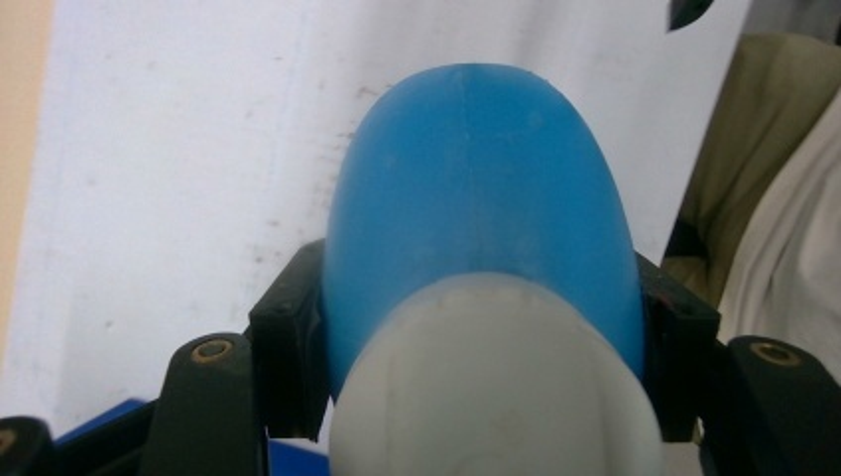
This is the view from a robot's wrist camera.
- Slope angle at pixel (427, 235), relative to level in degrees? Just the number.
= 26
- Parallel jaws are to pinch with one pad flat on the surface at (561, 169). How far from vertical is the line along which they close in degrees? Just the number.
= 35
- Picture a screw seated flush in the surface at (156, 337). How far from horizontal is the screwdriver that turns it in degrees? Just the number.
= 90
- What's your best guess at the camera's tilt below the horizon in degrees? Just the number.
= 82
